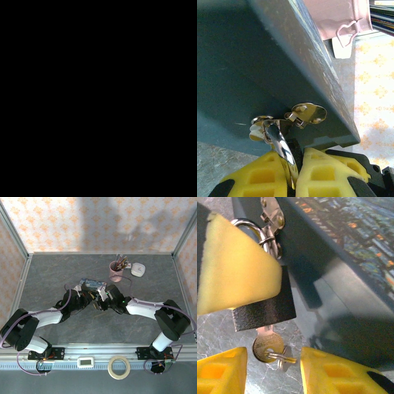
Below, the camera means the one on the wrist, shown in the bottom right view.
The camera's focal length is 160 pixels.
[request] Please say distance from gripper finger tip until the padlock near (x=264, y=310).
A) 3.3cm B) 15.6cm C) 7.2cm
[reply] A)
